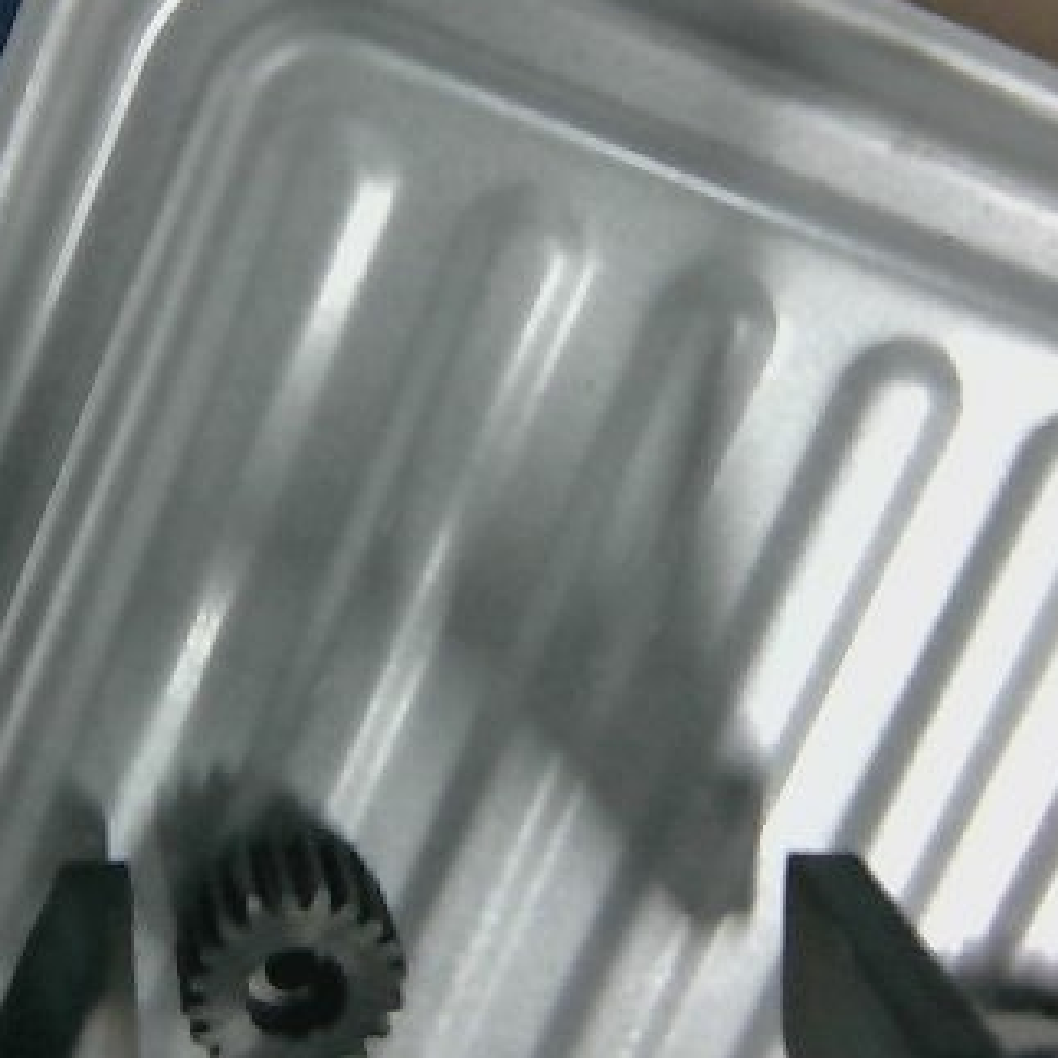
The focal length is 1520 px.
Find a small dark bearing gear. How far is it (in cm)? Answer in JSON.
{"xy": [293, 967], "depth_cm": 14.7}
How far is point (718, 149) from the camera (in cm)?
14.3
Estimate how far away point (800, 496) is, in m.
0.150
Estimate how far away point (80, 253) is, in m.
0.139
